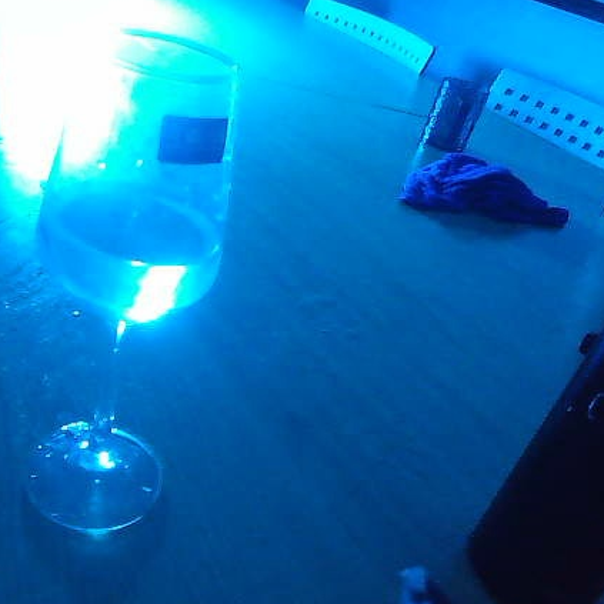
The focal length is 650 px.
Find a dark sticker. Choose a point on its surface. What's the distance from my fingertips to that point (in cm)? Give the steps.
Where the fingertips would meet: at (148, 581), depth ≈ 9.5 cm
Dark sticker: at (192, 140), depth ≈ 22.0 cm
Ahead = object depth - fingertip depth = 22.0 - 9.5 = 12.5 cm
Right of the fingertips ≈ 0.2 cm
Down from the fingertips ≈ -9.9 cm
Straight-line distance = √(ahead² + right² + down²) = √(12.5² + 0.2² + (-9.9)²) = 15.9 cm
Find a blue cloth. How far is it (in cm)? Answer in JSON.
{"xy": [459, 183], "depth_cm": 79.1}
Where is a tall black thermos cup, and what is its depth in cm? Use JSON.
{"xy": [573, 513], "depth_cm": 29.6}
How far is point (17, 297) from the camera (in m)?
0.48
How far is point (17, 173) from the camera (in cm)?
64.3
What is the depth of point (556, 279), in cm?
67.8
